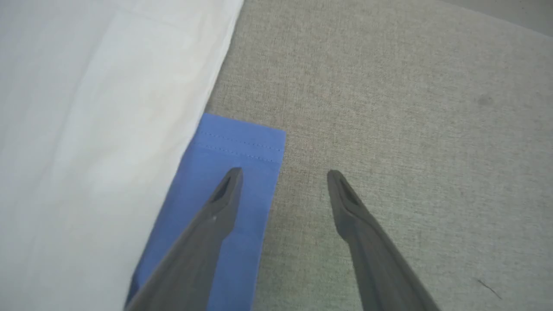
In the actual world, pixel x=120, y=245 is how far from pixel x=161, y=221?

That's roughly 2.3 cm.

In the actual world, pixel x=174, y=230 is how far from pixel x=203, y=176?

That's roughly 2.9 cm.

In the actual world, pixel x=212, y=65 is how far from pixel x=261, y=174?

That's roughly 7.0 cm.

Are the camera and pixel x=174, y=230 separated by more than 15 cm?

No

What depth would a depth sensor at the camera report for pixel x=212, y=65?

Pixel x=212, y=65 sits about 12.4 cm away.

what is distance of pixel x=120, y=245 to the camera

Somewhere near 10.3 cm.

Looking at this photo, what's the depth of pixel x=203, y=176?

Estimated at 11.2 cm.

